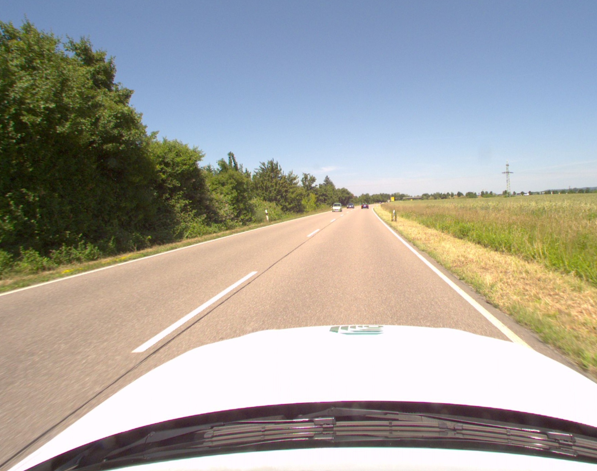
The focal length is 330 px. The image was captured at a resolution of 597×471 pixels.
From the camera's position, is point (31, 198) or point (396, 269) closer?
point (396, 269)

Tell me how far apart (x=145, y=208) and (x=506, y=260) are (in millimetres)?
15152

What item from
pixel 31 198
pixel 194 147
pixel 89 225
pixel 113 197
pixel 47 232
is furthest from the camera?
pixel 194 147

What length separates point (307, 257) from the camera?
9.43 m

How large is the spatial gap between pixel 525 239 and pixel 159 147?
18.7 m

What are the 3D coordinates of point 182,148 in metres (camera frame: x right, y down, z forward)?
(-6.38, -4.93, 19.69)

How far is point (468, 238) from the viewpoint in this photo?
38.4 feet

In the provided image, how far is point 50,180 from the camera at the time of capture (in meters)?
11.8

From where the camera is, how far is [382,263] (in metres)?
8.13

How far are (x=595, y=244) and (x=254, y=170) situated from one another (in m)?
41.8

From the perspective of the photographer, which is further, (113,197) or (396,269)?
(113,197)

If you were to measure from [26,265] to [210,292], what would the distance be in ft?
23.2

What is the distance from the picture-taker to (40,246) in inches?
458

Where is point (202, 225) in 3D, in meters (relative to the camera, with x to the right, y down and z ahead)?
(-5.22, -0.64, 19.94)

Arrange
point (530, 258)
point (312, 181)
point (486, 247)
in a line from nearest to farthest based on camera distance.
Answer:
point (530, 258) < point (486, 247) < point (312, 181)

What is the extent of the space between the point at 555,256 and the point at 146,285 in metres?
8.49

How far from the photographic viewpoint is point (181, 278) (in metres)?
7.50

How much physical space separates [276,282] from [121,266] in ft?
16.1

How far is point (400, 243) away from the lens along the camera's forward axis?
11.8m

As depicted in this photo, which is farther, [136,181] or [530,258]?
[136,181]

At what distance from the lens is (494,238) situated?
9439mm

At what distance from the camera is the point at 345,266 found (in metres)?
7.96

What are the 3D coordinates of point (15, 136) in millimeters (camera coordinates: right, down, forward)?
(-7575, -2739, 10217)
